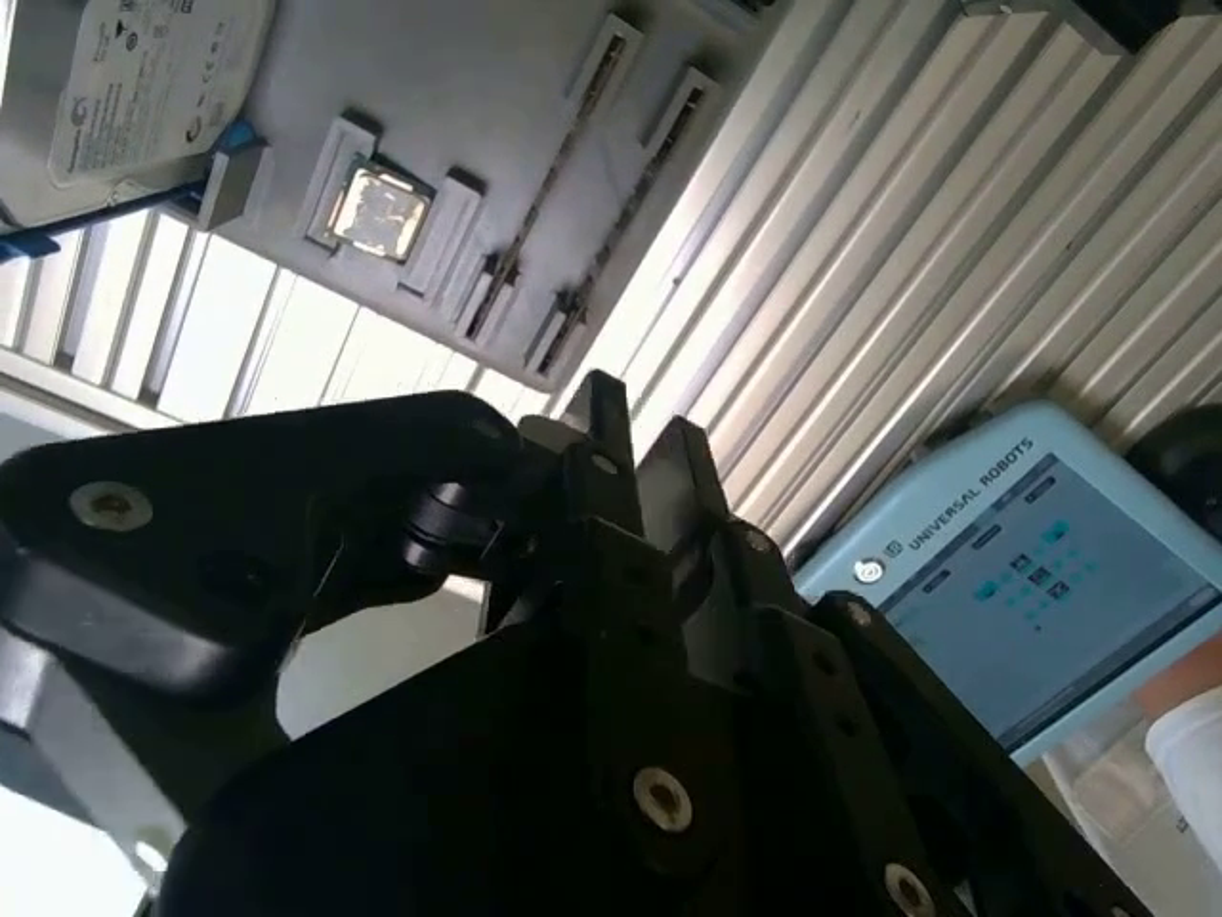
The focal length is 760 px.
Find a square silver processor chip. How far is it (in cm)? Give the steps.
Pixel: (379, 209)
Endpoints: (340, 197), (418, 228)
Span in pixels = sqrt((418 - 340)**2 + (228 - 197)**2) = 84 px
Physical span ~ 3.3 cm
Distance = focal length * physical span / span in pixels = 760 * 3.3 / 84 = 29.9 cm
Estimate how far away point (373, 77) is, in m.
0.300
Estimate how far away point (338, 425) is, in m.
0.096
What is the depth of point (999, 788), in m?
0.087
